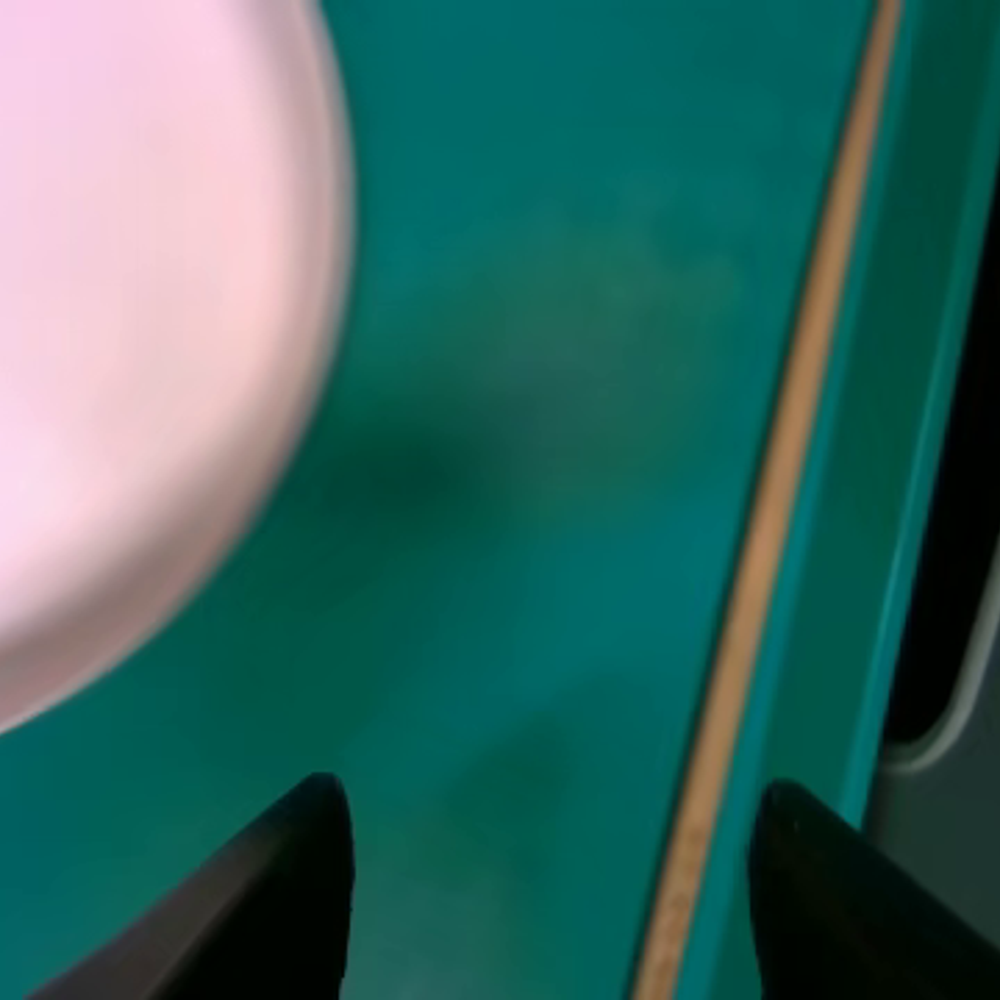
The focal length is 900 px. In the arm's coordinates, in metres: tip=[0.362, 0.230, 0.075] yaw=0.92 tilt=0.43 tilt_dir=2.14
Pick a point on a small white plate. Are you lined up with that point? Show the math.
Small white plate: pixel (9, 193)
Where the gripper would land: (485, 673)
Offset right in the picture ~ -0.081 m
Offset up in the picture ~ 0.084 m
Picture right, in the arm's axes = (cos(yaw), sin(yaw)) = (cos(0.92), sin(0.92)) = (0.606, 0.796)
Picture up, in the arm's axes = (-sin(yaw), cos(yaw)) = (-0.796, 0.606)
Move = offset right * picture right + offset up * picture up = -0.081 * (0.606, 0.796) + 0.084 * (-0.796, 0.606) = (-0.116, -0.014) m
New position = tip + move = (0.362, 0.230) + (-0.116, -0.014) = (0.246, 0.216) m
Distance to move = sqrt((-0.116)**2 + (-0.014)**2) = 0.117 m
Lined up (within 0.02 m)? 0.117 >= 0.02, so no
